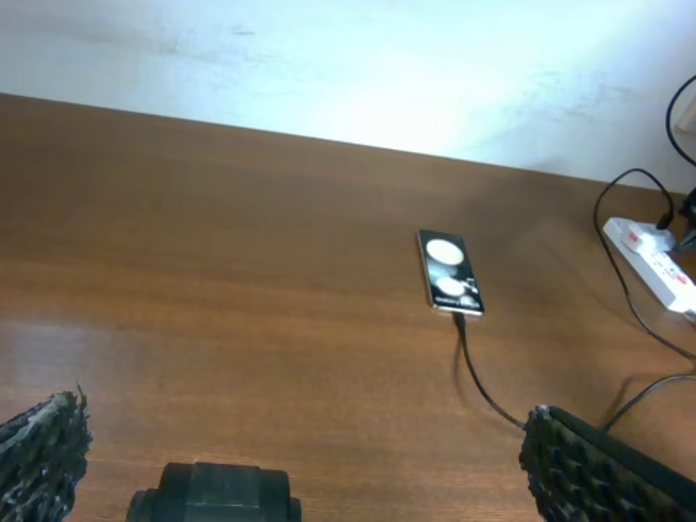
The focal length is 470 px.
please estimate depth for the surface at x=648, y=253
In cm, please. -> 78.8cm.
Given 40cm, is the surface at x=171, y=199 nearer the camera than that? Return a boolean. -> False
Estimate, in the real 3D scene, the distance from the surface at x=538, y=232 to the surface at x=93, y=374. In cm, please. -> 70.7cm.
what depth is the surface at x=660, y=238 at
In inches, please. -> 30.9in.
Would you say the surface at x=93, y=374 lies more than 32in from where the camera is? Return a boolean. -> False
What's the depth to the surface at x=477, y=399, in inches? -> 20.4in.
